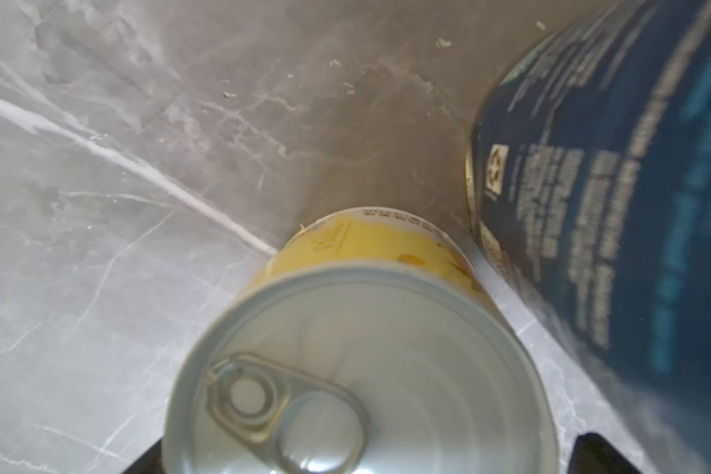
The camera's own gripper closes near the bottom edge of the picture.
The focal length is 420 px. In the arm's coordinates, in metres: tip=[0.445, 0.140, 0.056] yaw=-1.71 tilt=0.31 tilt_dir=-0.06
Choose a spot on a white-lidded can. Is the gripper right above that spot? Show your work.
White-lidded can: at (360, 441)
Spot straight below the gripper: (375, 454)
Offset right in the image ≈ -0.003 m
Offset up in the image ≈ 0.012 m
Image right, in the arm's axes = (cos(yaw), sin(yaw)) = (cos(-1.71), sin(-1.71)) = (-0.139, -0.990)
Image up, in the arm's axes = (-sin(yaw), cos(yaw)) = (0.990, -0.139)
Move = offset right × image right + offset up × image up = -0.003 × (-0.139, -0.990) + 0.012 × (0.990, -0.139) = (0.012, 0.001) m
Goal = tip + move = (0.445, 0.140) + (0.012, 0.001) = (0.457, 0.141) m
Distance to move = √(0.012² + 0.001²) = 0.012 m
Lined up (within 0.02 m)? 0.012 < 0.02, so yes
